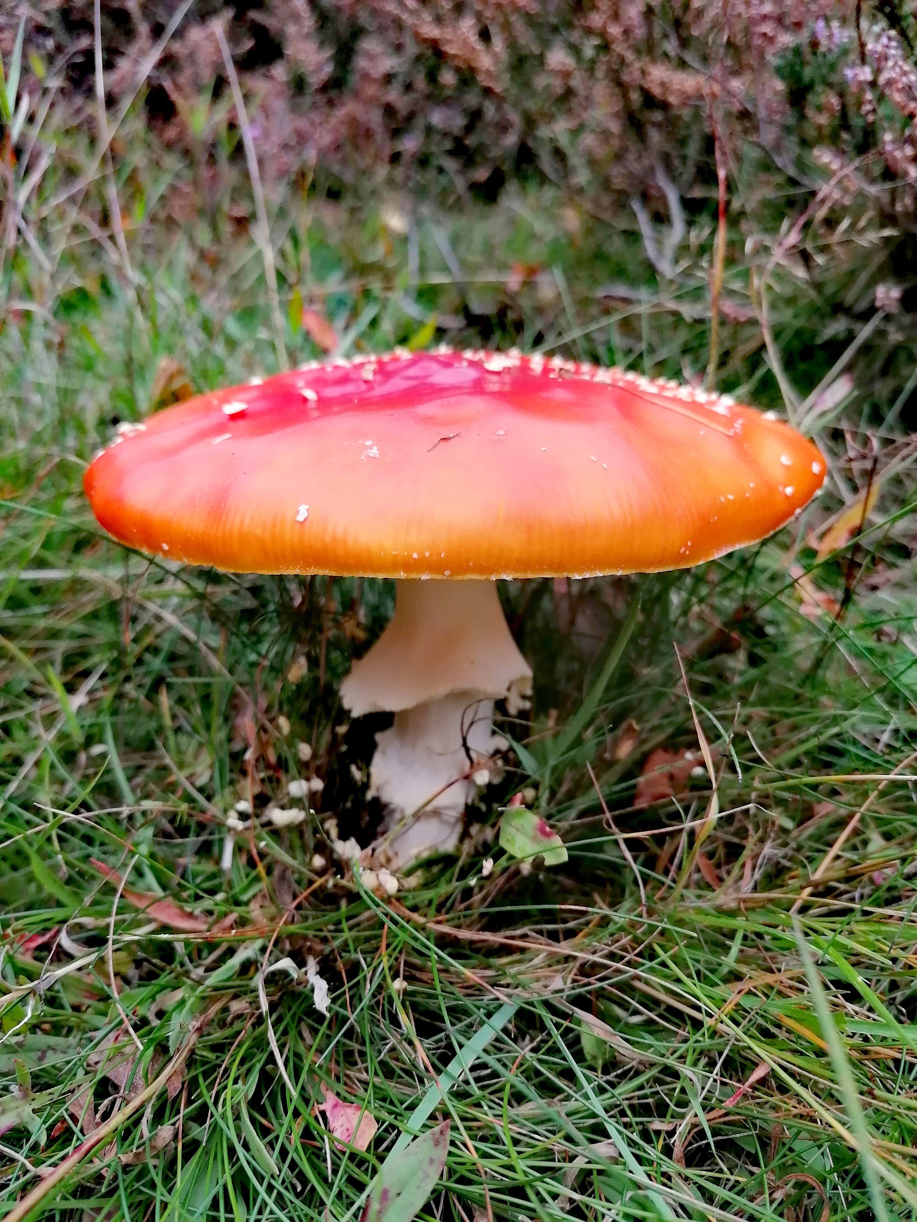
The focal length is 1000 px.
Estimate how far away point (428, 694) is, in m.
0.24
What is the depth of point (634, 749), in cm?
24.6
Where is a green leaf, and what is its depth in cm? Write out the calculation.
Pixel: (455, 1071)
Edges: (389, 1156), (511, 1002)
Apparent size = √((511 - 389)² + (1156 - 1002)²) = 196 px
True size ≈ 3.6 cm
Distance from the camera = focal length × true size / apparent size = 1000 × 3.6 / 196 = 18.4 cm
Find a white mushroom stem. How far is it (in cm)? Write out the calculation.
Pixel: (434, 708)
Edges: (407, 864), (459, 581)
Apparent size = √((459 - 407)² + (864 - 581)²) = 288 px
True size ≈ 7.0 cm
Distance from the camera = focal length × true size / apparent size = 1000 × 7.0 / 288 = 24.3 cm
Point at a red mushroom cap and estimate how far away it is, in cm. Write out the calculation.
Pixel: (453, 473)
Edges: (86, 479), (819, 467)
Apparent size = √((819 - 86)² + (479 - 467)²) = 733 px
True size ≈ 13.0 cm
Distance from the camera = focal length × true size / apparent size = 1000 × 13.0 / 733 = 17.7 cm
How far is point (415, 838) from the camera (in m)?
0.24
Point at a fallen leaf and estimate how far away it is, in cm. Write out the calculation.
Pixel: (156, 905)
Edges: (90, 859), (204, 933)
Apparent size = √((204 - 90)² + (933 - 859)²) = 136 px
True size ≈ 2.9 cm
Distance from the camera = focal length × true size / apparent size = 1000 × 2.9 / 136 = 21.3 cm
